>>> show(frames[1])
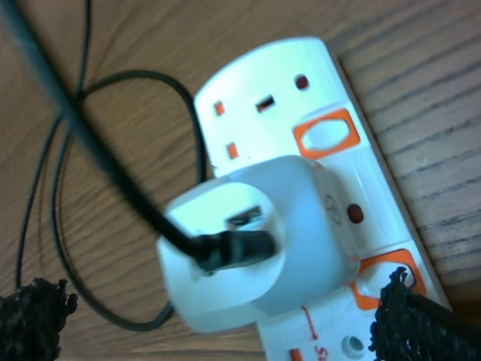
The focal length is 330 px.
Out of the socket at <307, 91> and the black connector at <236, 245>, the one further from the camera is the socket.
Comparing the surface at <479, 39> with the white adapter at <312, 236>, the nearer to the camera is the white adapter at <312, 236>.
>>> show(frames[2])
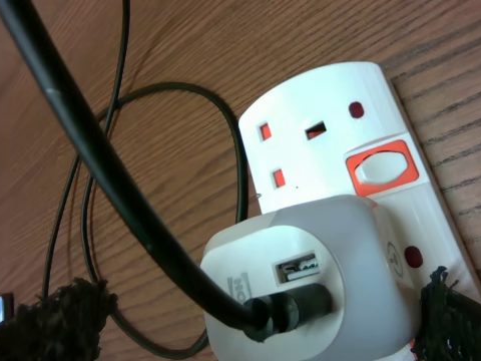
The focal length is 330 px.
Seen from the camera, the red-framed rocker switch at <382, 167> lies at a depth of 11.0 centimetres.
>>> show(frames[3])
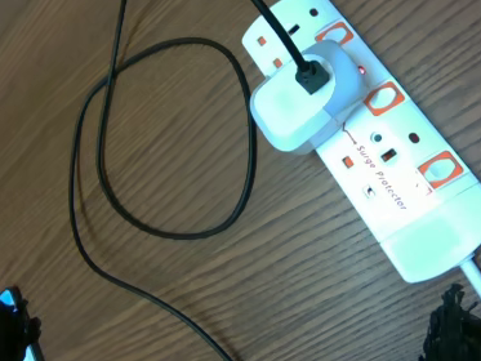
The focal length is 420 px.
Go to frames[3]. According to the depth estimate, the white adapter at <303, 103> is 24.6 centimetres from the camera.
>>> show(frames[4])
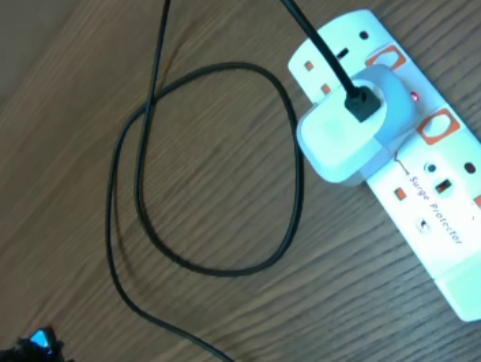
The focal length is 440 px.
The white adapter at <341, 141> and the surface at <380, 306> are 11.5 centimetres apart.
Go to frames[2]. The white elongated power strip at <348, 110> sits 11.9 centimetres from the camera.
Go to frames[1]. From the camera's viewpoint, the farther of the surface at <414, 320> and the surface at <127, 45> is the surface at <127, 45>.
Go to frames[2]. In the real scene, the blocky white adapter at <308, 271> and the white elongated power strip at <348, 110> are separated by 6.4 centimetres, point to point.
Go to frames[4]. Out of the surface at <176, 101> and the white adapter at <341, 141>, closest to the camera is the white adapter at <341, 141>.
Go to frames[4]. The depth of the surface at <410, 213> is 25.2 centimetres.
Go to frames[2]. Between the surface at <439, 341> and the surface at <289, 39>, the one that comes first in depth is the surface at <439, 341>.
